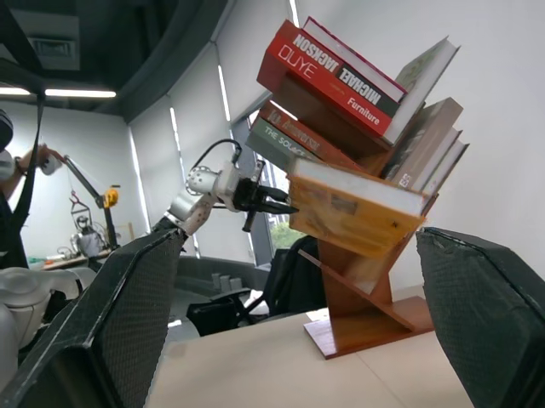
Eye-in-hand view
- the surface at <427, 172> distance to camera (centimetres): 57.6
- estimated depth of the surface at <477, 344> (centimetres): 7.1
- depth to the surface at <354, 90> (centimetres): 54.5
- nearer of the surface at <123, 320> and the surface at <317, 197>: surface at <123, 320>
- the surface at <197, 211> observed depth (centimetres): 58.1
